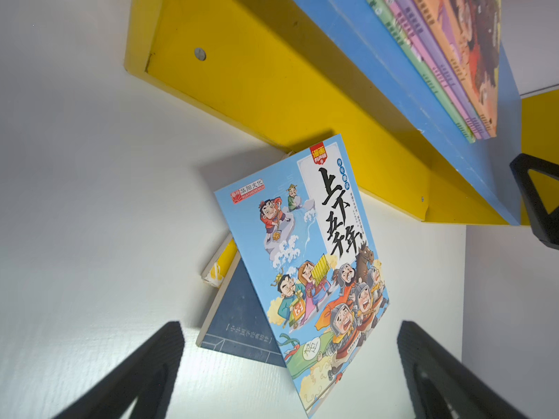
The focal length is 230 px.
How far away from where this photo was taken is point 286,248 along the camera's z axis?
22.4cm

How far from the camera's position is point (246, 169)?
22.9 cm

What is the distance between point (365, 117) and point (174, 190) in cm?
28.2

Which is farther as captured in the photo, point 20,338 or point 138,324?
point 138,324

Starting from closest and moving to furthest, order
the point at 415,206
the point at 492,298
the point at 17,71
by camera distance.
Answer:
the point at 17,71, the point at 415,206, the point at 492,298

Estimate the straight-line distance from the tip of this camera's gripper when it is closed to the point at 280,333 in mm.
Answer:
139

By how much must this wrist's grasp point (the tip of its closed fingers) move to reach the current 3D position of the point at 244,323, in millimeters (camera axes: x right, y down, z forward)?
(-34, 43, 107)

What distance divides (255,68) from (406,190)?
0.320 metres

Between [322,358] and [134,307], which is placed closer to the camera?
[134,307]

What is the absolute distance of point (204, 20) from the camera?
198 millimetres

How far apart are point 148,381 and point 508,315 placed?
0.778 m

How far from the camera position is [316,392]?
24.7cm

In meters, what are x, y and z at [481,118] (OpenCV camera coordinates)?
(0.153, -0.064, 0.169)

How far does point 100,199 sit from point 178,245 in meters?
0.060

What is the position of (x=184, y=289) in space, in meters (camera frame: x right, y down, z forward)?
(-0.077, 0.061, 0.196)

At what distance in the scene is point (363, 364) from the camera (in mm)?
337

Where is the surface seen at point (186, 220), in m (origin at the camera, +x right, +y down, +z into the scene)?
(-0.076, 0.008, 0.196)

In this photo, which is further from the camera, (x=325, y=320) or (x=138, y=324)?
(x=325, y=320)

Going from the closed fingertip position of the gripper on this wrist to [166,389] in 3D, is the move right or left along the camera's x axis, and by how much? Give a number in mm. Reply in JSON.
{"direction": "left", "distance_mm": 45}

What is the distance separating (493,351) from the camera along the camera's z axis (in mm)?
555

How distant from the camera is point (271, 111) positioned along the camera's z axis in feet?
0.782

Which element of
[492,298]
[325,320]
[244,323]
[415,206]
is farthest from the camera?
[492,298]

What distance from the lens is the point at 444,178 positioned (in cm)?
43.9

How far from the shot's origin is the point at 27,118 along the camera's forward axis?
144mm

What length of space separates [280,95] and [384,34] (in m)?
0.141

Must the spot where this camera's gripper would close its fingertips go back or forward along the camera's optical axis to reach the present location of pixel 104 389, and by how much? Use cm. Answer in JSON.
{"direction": "back", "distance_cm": 3.2}

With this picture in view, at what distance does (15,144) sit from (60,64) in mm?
54
